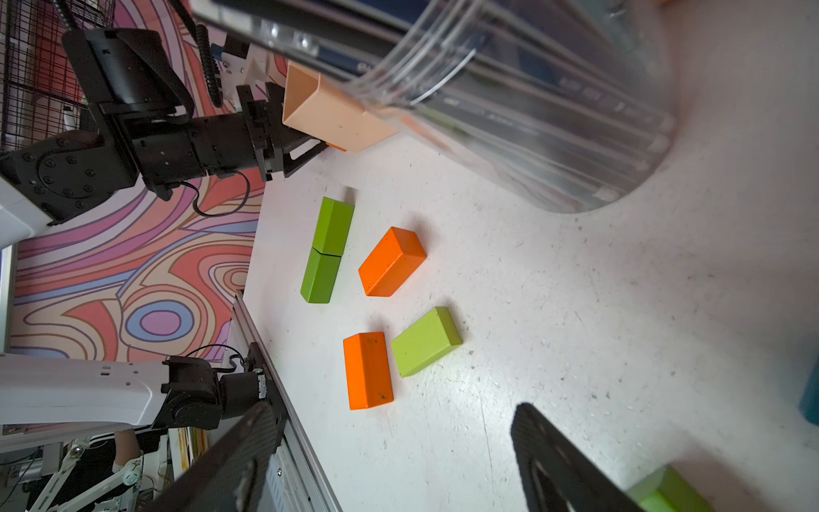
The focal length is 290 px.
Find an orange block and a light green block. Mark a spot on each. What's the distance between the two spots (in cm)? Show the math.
Orange block: pixel (396, 257), depth ≈ 23.9 cm
Light green block: pixel (430, 338), depth ≈ 22.0 cm
Gap across the image ≈ 6.4 cm
Depth gap = 23.9 − 22.0 = 1.9 cm
Total distance = √(gap across the image² + depth gap²) = √(6.4² + 1.9²) = 6.7 cm
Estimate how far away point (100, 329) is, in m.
0.582
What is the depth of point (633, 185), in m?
0.145
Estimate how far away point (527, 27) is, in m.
0.072
